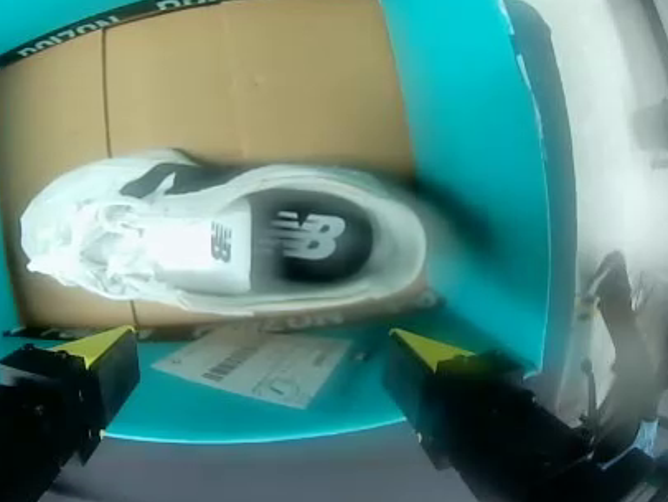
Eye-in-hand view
The camera is separated from the spot at (104,316) by 10.1 in.
Comparing the spot at (302,28) and the spot at (73,261), the more distant object is the spot at (302,28).
In camera coordinates, the spot at (43,355) has a depth of 2.4 in.
